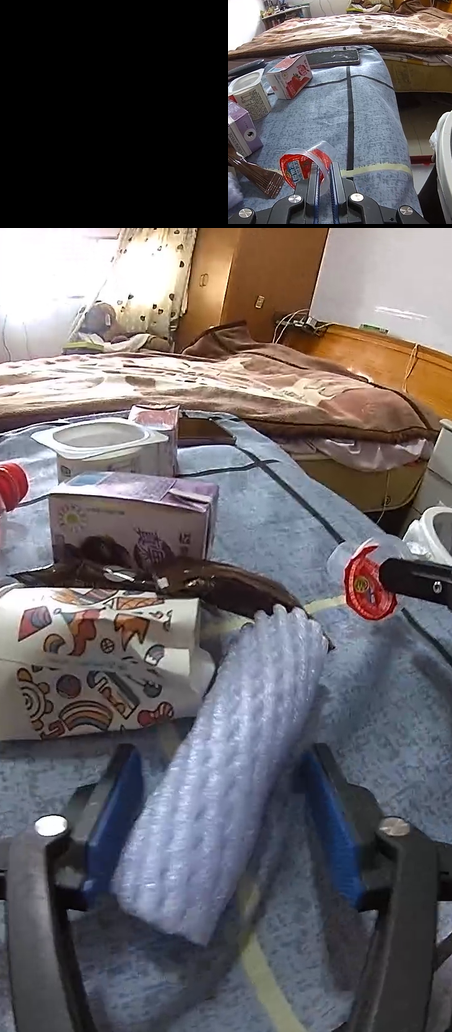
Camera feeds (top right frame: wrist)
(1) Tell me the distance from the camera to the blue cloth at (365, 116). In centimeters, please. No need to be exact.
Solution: 19
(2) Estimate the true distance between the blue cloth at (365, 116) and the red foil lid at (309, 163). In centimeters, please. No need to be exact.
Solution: 10
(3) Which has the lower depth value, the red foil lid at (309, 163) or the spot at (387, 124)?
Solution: red foil lid at (309, 163)
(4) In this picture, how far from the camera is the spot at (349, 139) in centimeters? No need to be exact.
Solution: 17
